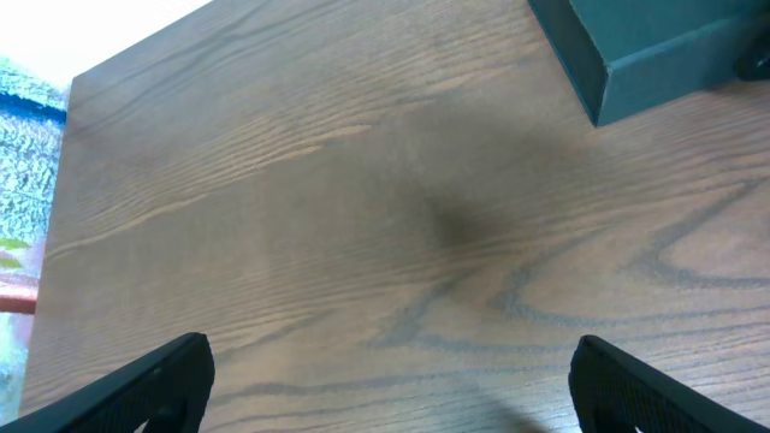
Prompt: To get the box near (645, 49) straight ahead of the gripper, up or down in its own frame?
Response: Up.

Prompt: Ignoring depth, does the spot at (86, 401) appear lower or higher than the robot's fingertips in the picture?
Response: Lower.

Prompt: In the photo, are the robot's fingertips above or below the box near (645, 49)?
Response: Below.

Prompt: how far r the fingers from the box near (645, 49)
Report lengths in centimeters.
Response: 29 centimeters.

